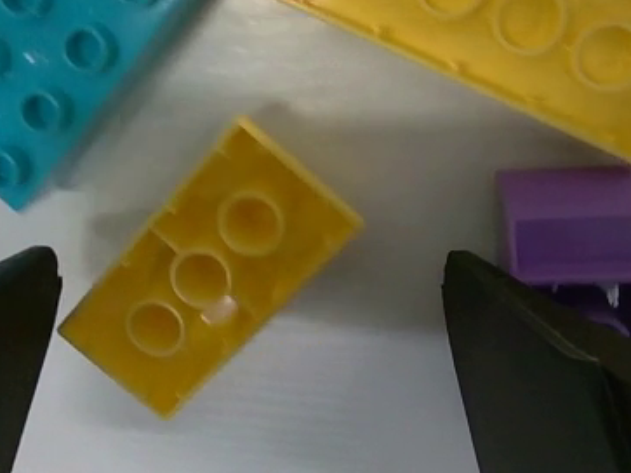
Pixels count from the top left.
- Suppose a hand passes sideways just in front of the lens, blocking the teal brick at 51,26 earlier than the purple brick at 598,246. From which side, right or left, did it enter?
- Left.
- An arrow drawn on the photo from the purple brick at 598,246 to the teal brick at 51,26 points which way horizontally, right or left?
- Left.
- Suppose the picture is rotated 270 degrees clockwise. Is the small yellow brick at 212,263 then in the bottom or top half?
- Bottom.
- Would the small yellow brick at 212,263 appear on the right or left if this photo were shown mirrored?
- Right.
